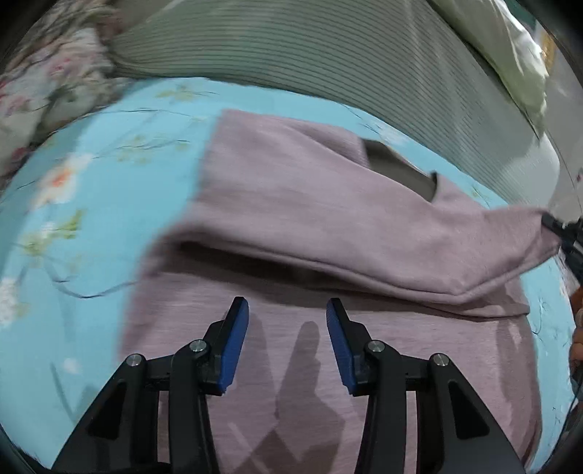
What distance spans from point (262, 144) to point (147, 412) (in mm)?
204

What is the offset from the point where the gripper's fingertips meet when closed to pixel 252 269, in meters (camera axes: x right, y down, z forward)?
(-0.023, -0.019, 0.014)

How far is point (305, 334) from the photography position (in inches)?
5.13

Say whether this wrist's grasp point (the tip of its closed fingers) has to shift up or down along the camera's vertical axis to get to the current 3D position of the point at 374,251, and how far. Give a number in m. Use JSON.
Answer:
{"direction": "up", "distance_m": 0.030}

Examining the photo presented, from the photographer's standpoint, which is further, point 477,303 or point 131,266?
point 477,303

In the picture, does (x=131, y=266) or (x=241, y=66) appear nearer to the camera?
(x=131, y=266)

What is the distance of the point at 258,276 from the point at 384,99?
0.369 meters

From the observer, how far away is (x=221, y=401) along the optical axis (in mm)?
94

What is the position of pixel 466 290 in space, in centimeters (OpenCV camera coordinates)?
(18.0, 4.5, 17.1)

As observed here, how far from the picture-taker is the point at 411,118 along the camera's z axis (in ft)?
1.024

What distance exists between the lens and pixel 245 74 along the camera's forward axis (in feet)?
1.061

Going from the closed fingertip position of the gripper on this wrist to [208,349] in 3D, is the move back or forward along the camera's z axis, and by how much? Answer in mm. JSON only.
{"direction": "back", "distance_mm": 59}

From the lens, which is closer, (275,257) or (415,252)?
(275,257)

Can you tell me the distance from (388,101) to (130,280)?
43.2 cm

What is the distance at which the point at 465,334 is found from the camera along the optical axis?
15.4 cm

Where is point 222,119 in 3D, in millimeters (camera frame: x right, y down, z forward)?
(-69, -132, 202)

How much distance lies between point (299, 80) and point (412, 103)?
0.205m

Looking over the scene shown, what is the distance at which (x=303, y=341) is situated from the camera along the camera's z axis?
0.127 m

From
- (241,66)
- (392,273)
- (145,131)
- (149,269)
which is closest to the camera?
(149,269)

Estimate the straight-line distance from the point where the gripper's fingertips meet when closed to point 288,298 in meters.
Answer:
0.011

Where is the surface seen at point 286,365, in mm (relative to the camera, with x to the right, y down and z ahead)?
(-1, 69, 116)

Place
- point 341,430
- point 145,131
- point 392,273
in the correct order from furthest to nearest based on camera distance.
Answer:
point 145,131
point 392,273
point 341,430

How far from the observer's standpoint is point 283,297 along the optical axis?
14.1cm

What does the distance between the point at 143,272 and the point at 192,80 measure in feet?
1.157

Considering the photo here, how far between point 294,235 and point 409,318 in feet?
0.368

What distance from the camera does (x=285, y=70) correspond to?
31.3cm

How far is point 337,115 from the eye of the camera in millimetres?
304
